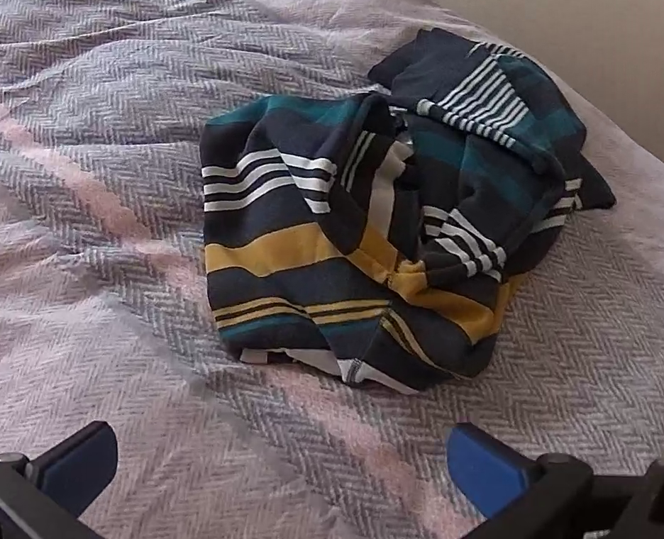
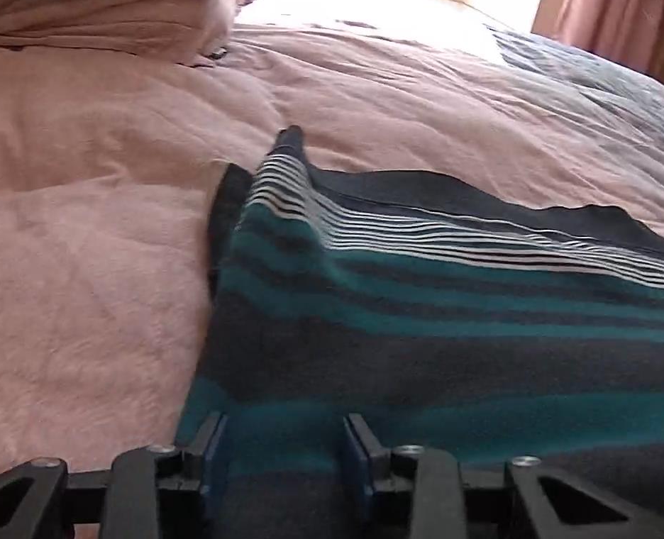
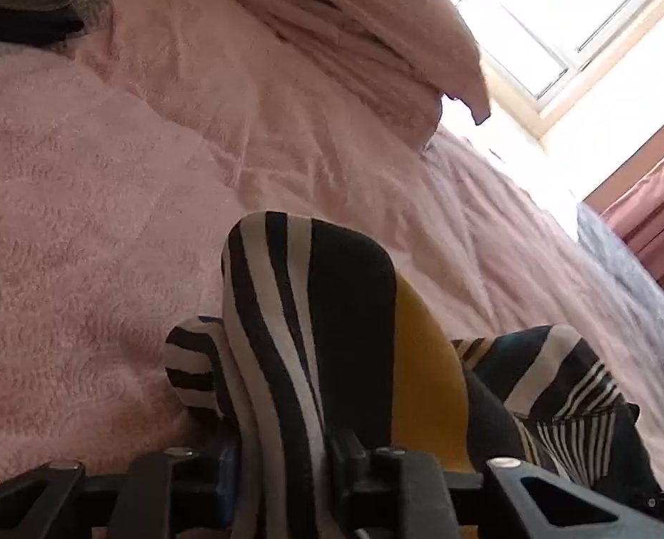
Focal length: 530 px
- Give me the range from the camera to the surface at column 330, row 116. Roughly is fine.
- 21 in
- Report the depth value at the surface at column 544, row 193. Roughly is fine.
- 45 in
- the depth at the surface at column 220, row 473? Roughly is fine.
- 4 in
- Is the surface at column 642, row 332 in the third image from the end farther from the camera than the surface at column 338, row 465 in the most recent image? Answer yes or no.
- yes
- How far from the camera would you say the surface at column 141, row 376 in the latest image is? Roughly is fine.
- 7 in
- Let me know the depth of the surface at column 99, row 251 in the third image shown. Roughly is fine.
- 9 in
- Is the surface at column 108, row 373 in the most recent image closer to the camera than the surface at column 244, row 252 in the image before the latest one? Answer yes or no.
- yes
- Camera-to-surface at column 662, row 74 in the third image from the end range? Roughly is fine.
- 44 in
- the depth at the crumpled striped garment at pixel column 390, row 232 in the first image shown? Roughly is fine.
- 15 in
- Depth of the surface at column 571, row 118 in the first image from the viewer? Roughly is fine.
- 21 in
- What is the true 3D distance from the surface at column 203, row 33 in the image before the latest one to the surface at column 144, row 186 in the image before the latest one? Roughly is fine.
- 12 in
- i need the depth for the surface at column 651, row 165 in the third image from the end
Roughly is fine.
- 23 in
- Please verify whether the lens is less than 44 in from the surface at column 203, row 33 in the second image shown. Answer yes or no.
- yes
